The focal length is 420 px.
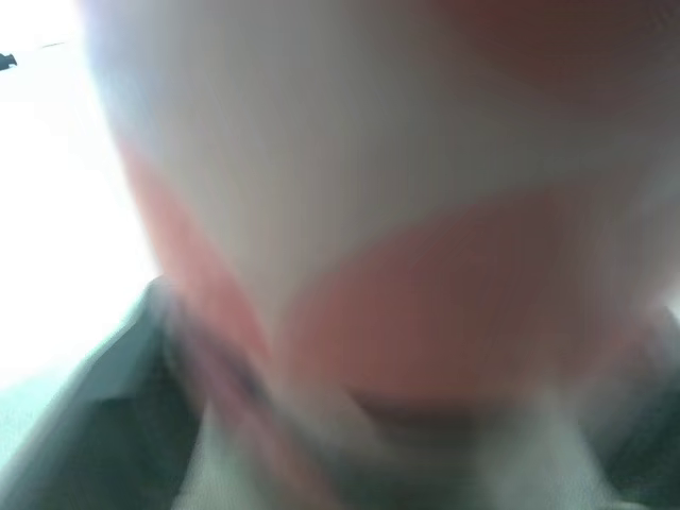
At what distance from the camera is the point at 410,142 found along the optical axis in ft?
0.30

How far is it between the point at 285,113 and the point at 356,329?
0.05m

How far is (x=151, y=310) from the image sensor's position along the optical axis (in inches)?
2.84

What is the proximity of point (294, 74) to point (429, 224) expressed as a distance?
0.04 m

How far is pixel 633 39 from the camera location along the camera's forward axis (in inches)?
4.34

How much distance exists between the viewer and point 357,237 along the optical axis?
0.301ft

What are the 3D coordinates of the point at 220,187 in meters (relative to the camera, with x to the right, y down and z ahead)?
(-0.027, -0.015, 0.095)

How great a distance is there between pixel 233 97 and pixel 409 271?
5.3 cm

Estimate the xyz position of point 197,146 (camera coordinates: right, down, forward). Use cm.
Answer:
(-3.4, -2.6, 9.8)

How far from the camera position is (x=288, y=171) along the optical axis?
0.295ft

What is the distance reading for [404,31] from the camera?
0.09 m

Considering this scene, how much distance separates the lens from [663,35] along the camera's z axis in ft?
0.36

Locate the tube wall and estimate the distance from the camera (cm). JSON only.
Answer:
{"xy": [404, 267], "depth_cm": 8.3}

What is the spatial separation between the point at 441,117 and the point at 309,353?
0.06 m

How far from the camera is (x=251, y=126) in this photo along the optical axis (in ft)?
0.30
